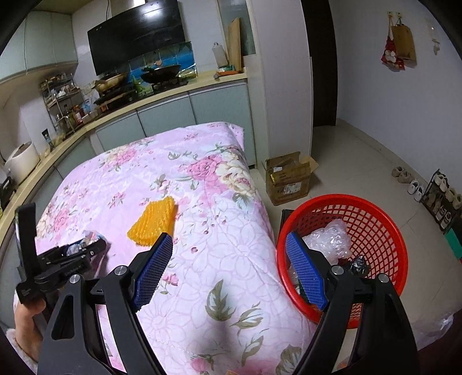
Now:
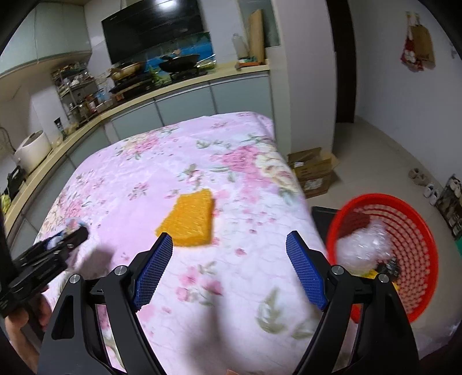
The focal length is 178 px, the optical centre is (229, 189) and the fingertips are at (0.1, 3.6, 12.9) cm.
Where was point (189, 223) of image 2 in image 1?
[153, 226]
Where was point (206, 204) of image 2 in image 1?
[168, 210]
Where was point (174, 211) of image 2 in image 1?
[143, 216]
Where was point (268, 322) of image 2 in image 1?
[215, 310]
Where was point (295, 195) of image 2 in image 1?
[250, 199]
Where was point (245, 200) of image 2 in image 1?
[203, 206]
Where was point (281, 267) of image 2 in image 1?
[228, 263]
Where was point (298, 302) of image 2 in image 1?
[241, 293]
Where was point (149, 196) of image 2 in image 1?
[125, 204]
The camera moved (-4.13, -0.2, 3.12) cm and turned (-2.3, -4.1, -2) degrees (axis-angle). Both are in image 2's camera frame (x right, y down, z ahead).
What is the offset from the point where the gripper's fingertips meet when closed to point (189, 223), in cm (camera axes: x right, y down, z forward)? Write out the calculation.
Match in image 1: (153, 226)
Lens distortion: too large to triangulate
Estimated depth ≈ 19.4 cm
Right of the camera ≈ -4.5 cm
Down from the camera ≈ 3.8 cm
Offset = (right, down, depth) − fingertips = (-4.5, 3.8, 19.4) − (0.1, 3.6, 12.9) = (-4.6, 0.2, 6.5) cm
Would closing now pinch that exact spot? no
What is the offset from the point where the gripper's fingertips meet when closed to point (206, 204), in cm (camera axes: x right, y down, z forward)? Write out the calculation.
Match in image 1: (168, 210)
Lens distortion: too large to triangulate
Estimated depth ≈ 21.4 cm
Right of the camera = (x − centre x) × depth / focal length = (206 − 229) × 21.4 / 178 = -2.8 cm
Down from the camera = (y − centre y) × depth / focal length = (204 − 189) × 21.4 / 178 = 1.8 cm
Offset = (right, down, depth) − fingertips = (-2.8, 1.8, 21.4) − (0.1, 3.6, 12.9) = (-2.9, -1.8, 8.5) cm
Would closing now pinch that exact spot? no
